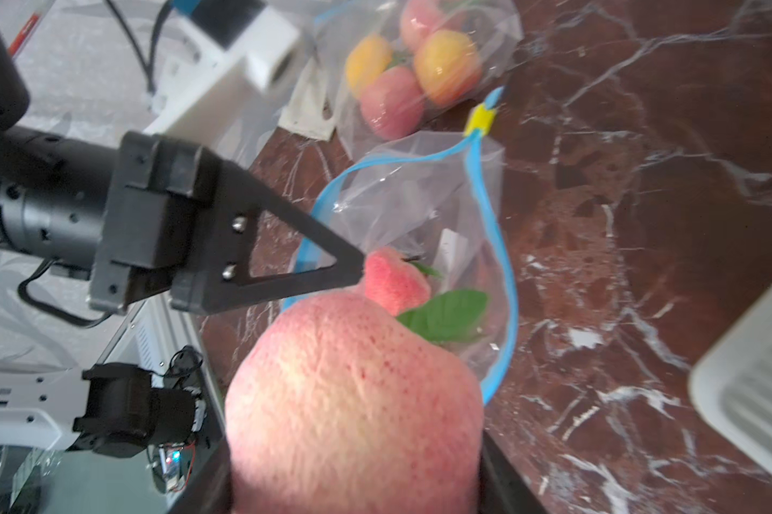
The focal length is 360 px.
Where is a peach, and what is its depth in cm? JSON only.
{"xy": [350, 413], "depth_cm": 7.5}
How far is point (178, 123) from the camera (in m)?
0.166
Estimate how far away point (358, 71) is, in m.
0.457
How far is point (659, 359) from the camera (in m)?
0.244
